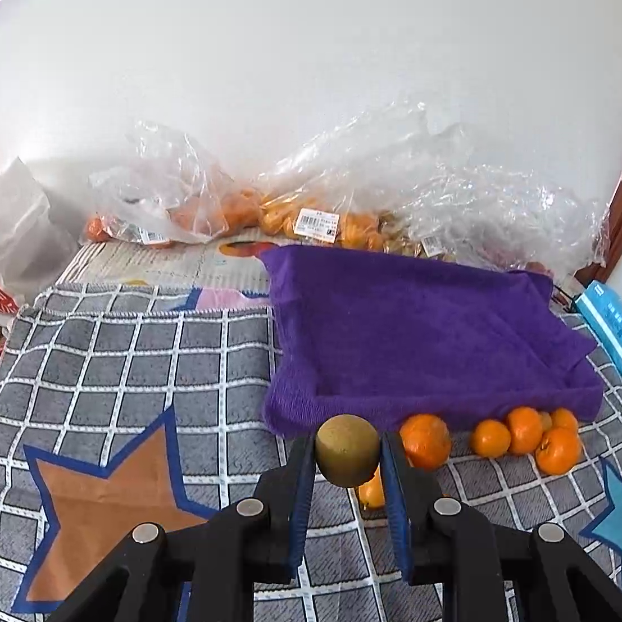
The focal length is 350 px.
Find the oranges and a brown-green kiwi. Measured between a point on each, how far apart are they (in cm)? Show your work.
Oranges: pixel (524, 430), depth: about 24.9 cm
Brown-green kiwi: pixel (347, 450), depth: about 10.5 cm
Gap in the image plane: about 14.8 cm
Depth gap = 24.9 - 10.5 = 14.4 cm
Straight-line distance = sqrt(gap in the image plane^2 + depth gap^2) = sqrt(14.8^2 + 14.4^2) = 20.6 cm
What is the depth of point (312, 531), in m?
0.190
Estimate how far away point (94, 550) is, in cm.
13.8
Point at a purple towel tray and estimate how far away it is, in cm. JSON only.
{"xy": [426, 329], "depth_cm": 35.0}
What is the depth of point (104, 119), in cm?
32.5
